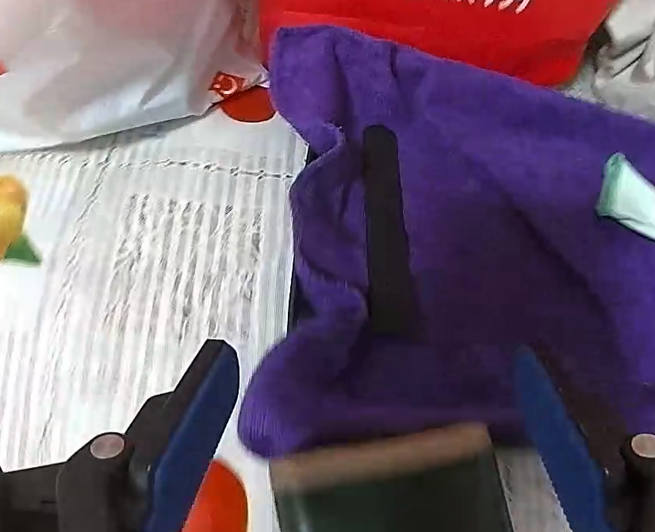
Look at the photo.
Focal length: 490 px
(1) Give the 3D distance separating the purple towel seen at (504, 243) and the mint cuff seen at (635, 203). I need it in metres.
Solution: 0.104 metres
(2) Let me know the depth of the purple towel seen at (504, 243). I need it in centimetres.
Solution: 25.9 centimetres
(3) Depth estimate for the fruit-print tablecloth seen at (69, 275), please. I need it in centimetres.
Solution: 23.0 centimetres
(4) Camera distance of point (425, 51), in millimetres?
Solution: 276 millimetres
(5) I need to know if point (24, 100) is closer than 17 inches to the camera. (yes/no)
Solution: Yes
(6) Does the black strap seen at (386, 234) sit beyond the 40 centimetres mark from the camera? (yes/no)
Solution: No
